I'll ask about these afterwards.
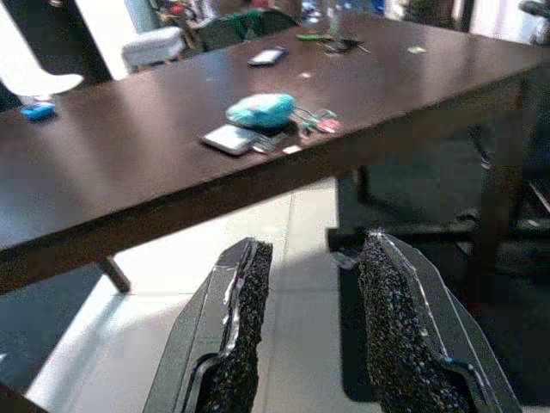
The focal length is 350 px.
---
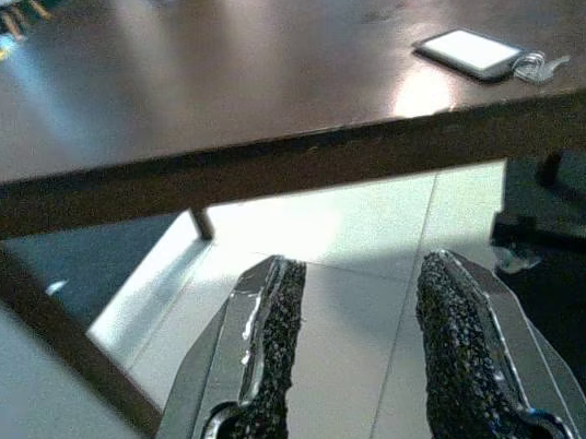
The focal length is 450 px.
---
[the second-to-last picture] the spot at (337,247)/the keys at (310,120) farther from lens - The spot at (337,247)
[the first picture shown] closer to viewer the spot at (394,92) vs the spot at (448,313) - The spot at (448,313)
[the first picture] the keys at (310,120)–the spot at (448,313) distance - 458 millimeters
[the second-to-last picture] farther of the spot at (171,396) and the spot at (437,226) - The spot at (437,226)
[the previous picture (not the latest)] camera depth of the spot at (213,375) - 65 millimeters
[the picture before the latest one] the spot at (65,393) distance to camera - 982 millimeters
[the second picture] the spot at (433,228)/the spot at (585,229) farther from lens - The spot at (433,228)
